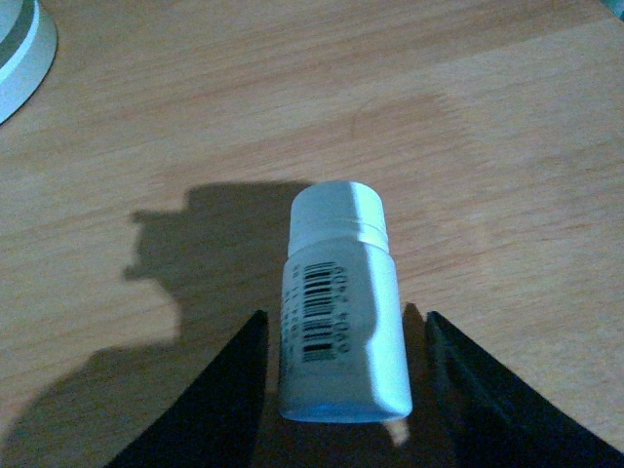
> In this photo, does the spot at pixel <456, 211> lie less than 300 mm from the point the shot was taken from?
Yes
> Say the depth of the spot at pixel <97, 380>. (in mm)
Estimated at 112 mm.
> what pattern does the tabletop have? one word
woodgrain
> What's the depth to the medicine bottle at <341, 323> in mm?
Its depth is about 84 mm.
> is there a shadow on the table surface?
yes, a dark one
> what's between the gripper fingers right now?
a small white bottle
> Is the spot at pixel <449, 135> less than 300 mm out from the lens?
Yes
